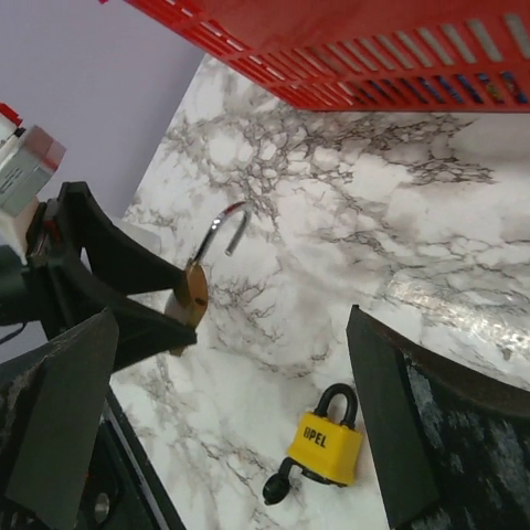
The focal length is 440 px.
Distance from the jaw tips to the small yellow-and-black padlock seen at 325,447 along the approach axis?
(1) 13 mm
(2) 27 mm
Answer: 1
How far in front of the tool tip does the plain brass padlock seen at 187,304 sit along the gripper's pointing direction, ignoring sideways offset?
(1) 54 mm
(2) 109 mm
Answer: 2
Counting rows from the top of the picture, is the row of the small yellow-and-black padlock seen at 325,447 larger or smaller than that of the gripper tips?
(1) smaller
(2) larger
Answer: 2
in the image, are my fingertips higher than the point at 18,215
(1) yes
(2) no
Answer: 2
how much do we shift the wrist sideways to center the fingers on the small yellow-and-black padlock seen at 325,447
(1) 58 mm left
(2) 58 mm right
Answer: 2
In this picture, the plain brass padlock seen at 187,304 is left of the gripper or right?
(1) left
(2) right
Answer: 1
